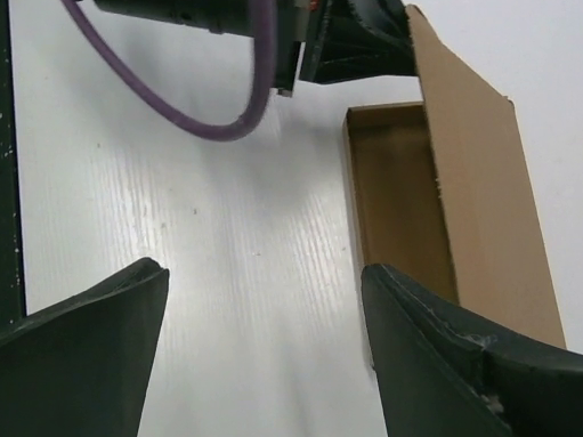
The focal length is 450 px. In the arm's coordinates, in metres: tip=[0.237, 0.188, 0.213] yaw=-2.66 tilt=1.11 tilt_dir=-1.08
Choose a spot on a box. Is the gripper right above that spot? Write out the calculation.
Box: pixel (419, 178)
Spot straight below the gripper: (271, 302)
Offset right in the image ≈ 0.121 m
Offset up in the image ≈ 0.100 m
Image right, in the arm's axes = (cos(yaw), sin(yaw)) = (cos(-2.66), sin(-2.66)) = (-0.886, -0.463)
Image up, in the arm's axes = (-sin(yaw), cos(yaw)) = (0.463, -0.886)
Move = offset right · image right + offset up · image up = 0.121 · (-0.886, -0.463) + 0.100 · (0.463, -0.886) = (-0.061, -0.145) m
Goal = tip + move = (0.237, 0.188) + (-0.061, -0.145) = (0.176, 0.043) m
Length of the move = √((-0.061)² + (-0.145)²) = 0.157 m
Lined up (within 0.02 m)? 0.157 ≥ 0.02, so no
